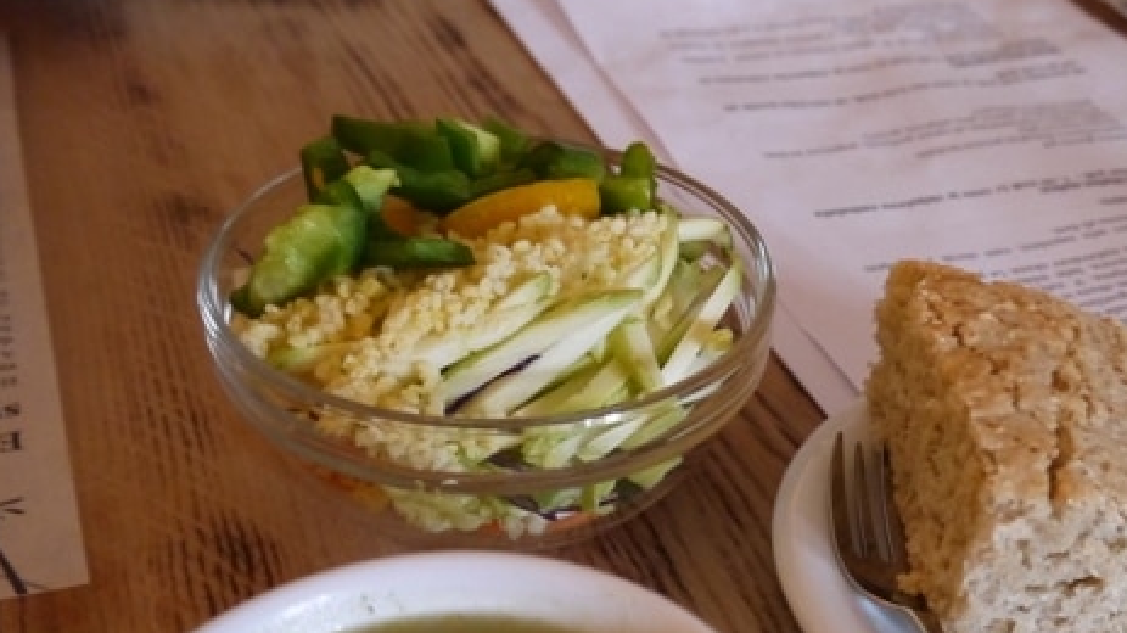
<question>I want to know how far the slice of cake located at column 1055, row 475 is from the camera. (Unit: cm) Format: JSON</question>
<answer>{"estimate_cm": 49.6}</answer>
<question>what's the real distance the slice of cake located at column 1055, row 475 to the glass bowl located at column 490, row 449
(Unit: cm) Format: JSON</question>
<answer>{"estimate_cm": 13.3}</answer>
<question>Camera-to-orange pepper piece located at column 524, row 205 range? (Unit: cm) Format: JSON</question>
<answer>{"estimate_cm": 55.1}</answer>
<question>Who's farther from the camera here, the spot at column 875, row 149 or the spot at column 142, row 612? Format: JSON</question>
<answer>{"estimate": "spot at column 875, row 149"}</answer>
